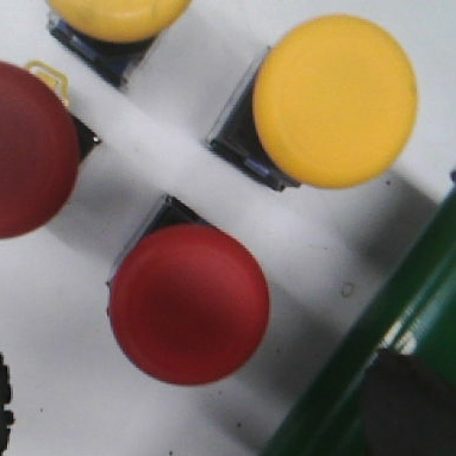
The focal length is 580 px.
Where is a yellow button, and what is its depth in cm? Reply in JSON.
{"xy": [335, 88], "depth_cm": 13.5}
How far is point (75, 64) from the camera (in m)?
0.200
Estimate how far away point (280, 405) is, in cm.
22.6
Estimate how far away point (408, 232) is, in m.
0.221
